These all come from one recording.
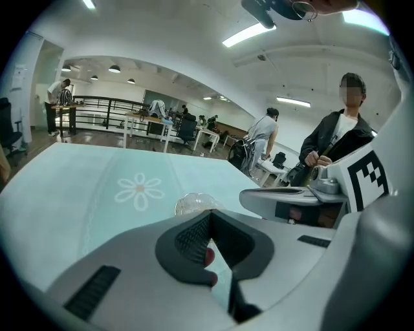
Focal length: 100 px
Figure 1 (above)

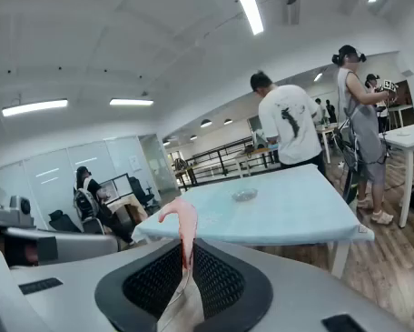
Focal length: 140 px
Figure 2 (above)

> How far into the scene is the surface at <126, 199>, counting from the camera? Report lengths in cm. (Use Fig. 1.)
20.8
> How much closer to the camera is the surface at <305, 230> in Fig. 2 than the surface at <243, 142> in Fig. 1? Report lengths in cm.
72.5
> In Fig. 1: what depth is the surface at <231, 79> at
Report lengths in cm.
266.1
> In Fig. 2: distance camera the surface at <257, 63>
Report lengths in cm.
282.8
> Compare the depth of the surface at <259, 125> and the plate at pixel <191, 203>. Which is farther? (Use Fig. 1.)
surface at <259, 125>
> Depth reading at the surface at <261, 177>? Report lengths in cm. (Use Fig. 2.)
104.9
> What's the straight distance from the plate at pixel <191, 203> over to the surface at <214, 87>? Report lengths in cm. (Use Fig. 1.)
343.8
